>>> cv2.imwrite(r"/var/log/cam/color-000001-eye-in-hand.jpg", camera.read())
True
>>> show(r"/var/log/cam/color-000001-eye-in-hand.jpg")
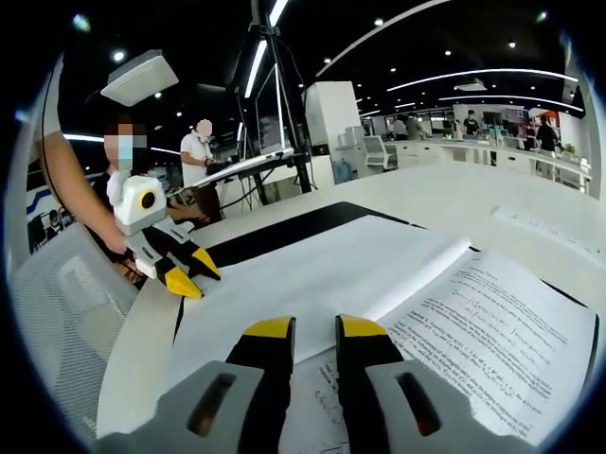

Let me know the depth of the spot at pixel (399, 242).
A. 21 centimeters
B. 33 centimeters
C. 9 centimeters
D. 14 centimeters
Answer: A
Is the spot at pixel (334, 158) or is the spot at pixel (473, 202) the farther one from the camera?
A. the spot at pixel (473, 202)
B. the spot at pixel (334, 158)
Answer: B
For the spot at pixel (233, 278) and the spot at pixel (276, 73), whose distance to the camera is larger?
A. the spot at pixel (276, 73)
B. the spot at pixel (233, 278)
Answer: A
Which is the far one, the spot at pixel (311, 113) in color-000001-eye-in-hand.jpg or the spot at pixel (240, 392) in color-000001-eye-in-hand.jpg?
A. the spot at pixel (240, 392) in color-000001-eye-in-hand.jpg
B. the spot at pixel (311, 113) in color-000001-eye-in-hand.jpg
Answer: B
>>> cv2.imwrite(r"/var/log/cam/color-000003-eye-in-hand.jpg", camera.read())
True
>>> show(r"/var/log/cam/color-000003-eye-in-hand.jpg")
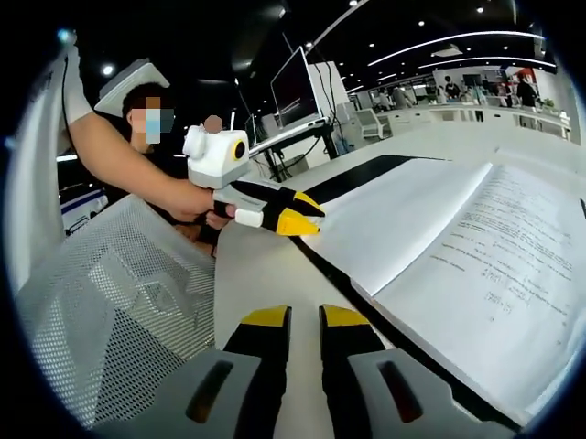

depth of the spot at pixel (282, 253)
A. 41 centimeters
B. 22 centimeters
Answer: B
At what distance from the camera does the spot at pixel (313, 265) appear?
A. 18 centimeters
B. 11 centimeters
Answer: A
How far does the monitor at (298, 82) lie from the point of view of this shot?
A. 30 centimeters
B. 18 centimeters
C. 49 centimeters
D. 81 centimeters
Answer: C
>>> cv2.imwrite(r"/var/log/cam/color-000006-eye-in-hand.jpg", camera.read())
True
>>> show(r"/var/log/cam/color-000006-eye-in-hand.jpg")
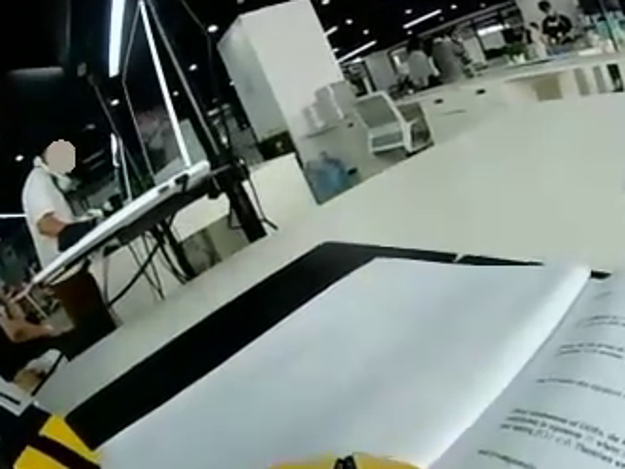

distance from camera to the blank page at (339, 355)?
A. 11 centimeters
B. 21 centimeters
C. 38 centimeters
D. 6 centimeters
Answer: B
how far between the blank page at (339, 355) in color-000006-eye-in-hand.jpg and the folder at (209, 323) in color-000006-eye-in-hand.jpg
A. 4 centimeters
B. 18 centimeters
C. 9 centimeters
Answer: B
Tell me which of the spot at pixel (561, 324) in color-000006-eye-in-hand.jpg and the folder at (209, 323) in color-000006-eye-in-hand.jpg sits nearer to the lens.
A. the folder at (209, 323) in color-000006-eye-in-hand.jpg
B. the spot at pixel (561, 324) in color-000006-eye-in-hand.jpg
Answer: B
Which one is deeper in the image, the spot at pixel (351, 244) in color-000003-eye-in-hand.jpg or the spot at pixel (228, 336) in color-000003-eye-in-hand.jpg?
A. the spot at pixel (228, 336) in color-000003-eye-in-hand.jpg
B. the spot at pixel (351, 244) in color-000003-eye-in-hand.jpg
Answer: B
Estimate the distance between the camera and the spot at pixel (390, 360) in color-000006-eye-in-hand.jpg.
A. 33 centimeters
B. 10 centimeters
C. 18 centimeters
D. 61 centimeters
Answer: C
